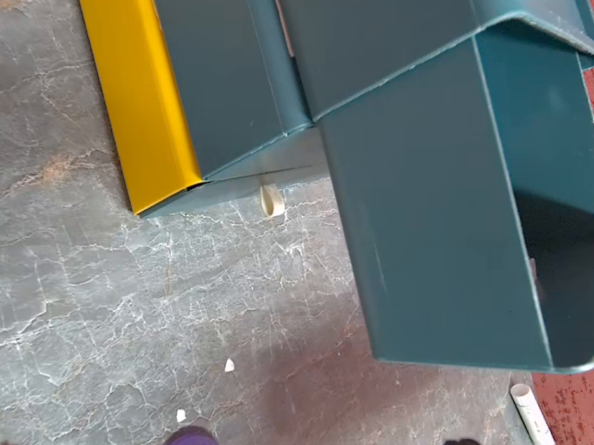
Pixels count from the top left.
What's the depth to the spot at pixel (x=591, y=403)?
0.743 meters
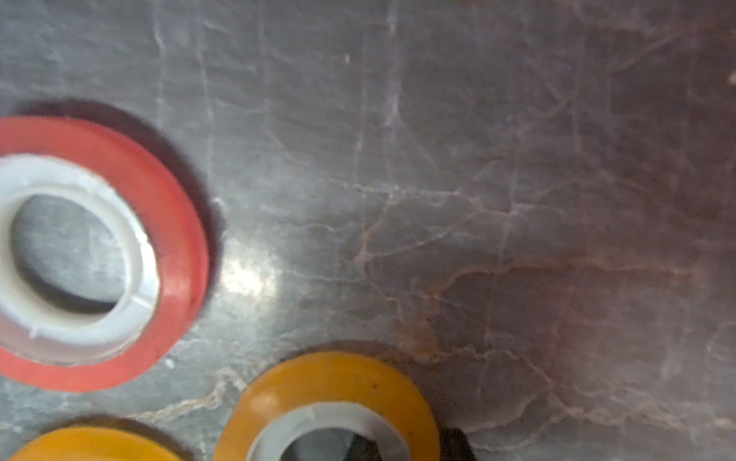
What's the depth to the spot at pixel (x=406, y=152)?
0.080 meters
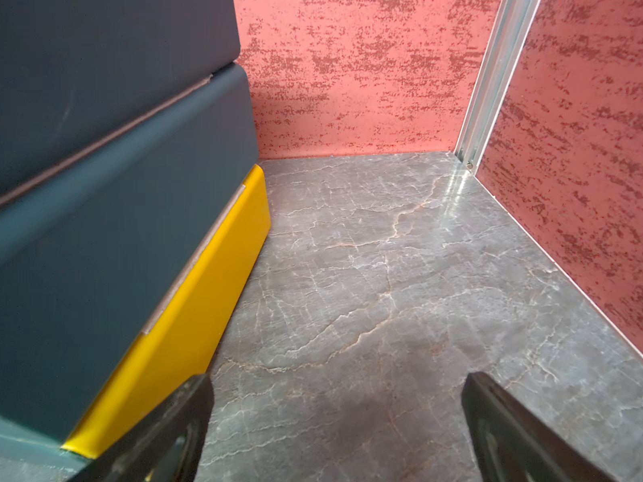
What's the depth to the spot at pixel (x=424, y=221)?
0.310 meters
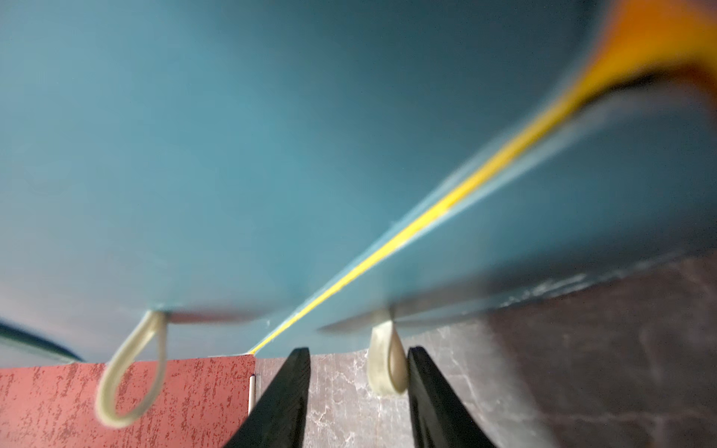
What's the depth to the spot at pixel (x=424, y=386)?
0.074 meters
